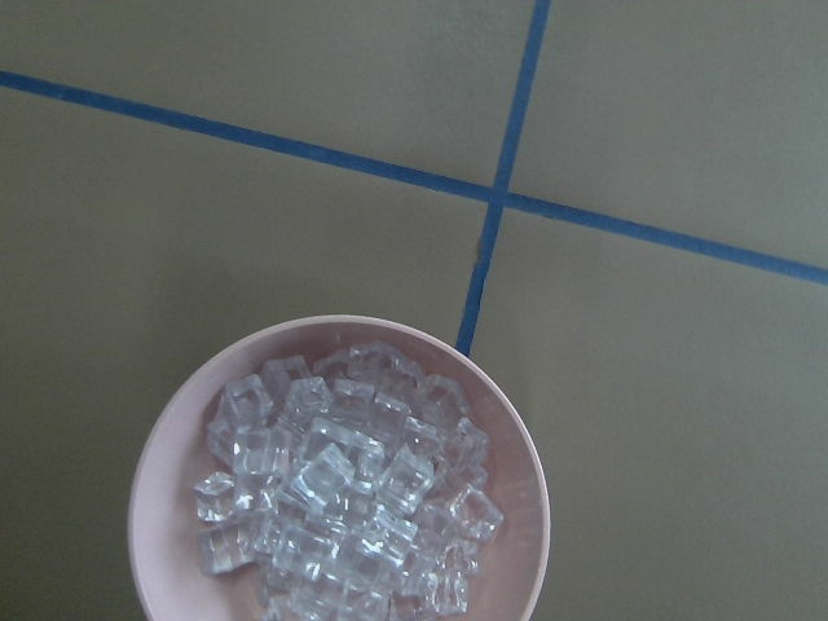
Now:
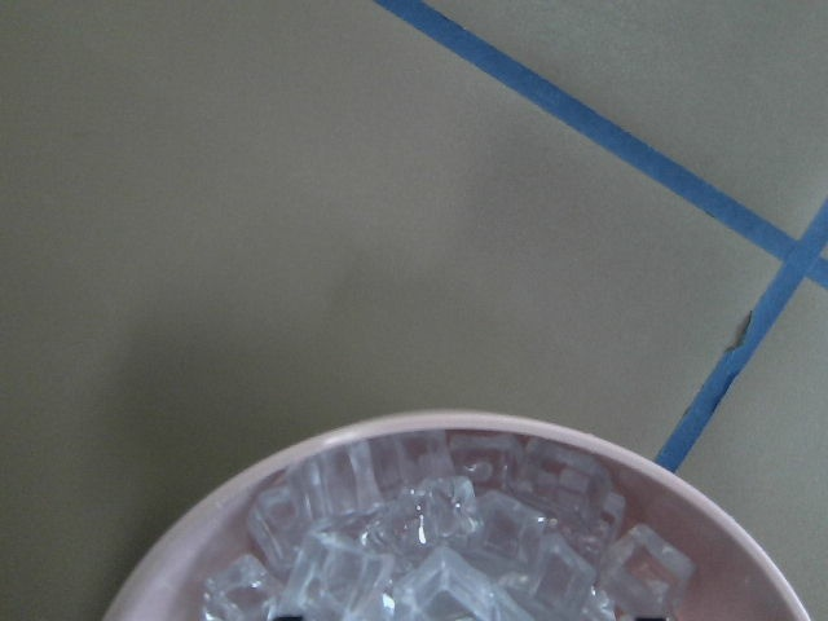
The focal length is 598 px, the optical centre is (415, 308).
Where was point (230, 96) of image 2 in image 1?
[132, 216]
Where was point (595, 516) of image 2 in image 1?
[400, 378]
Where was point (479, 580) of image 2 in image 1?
[341, 429]
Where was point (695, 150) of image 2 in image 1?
[412, 157]
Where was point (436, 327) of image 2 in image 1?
[297, 310]
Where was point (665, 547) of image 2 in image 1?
[448, 381]
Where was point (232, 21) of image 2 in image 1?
[119, 174]
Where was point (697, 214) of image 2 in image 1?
[427, 192]
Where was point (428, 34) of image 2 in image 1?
[235, 143]
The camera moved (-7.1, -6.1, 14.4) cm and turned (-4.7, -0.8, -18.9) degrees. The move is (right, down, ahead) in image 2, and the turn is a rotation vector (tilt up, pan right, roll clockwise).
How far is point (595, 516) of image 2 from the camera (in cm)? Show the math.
In image 1: (400, 378)
Lens distortion: small
Without the rotation = (400, 378) rotated by (4.7, 0.8, 18.9) degrees = (395, 322)
Parallax in x = 395 - 595 = -200 px
Pixels from centre = 395 - 415 = -20 px
Depth = (focal length * move right - pixels from centre * move ahead) / parallax = (598 * (-7.1) - (-20) * 14.4) / (-200) = (-4245.8 - (-288)) / (-200) = -3957.8 / (-200) = 19.8 cm
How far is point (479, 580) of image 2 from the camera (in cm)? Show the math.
In image 1: (341, 429)
Lens distortion: small
Without the rotation = (341, 429) rotated by (4.7, 0.8, 18.9) degrees = (323, 351)
Parallax in y = 351 - 580 = -229 px
Pixels from centre = 351 - 308 = 43 px
Depth = (focal length * move down - pixels from centre * move ahead) / parallax = (598 * (-6.1) - 43 * 14.4) / (-229) = (-3647.8 - 619.2) / (-229) = -4267 / (-229) = 18.6 cm
